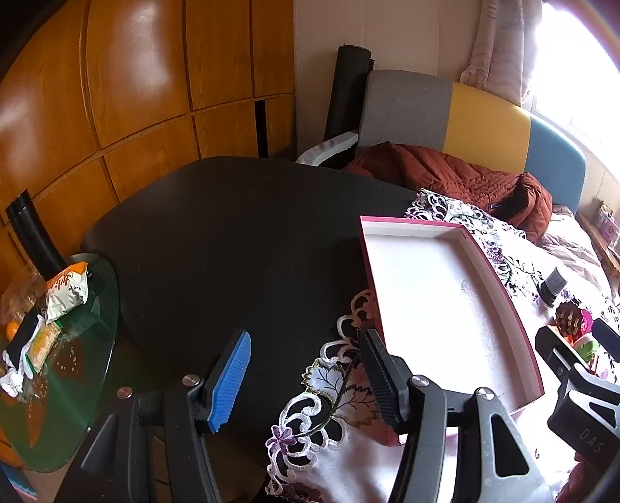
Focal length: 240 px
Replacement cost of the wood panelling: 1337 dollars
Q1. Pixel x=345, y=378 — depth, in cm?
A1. about 20.1 centimeters

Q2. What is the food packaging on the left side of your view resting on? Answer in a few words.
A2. A green glass table

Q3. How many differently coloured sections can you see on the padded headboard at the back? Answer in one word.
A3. Three

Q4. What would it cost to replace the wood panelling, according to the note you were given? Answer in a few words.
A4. 1337 dollars

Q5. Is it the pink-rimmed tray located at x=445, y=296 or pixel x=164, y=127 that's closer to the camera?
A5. the pink-rimmed tray located at x=445, y=296

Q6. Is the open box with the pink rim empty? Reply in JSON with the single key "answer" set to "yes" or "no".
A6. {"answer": "yes"}

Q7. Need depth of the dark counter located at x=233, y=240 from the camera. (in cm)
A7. about 35.6 centimeters

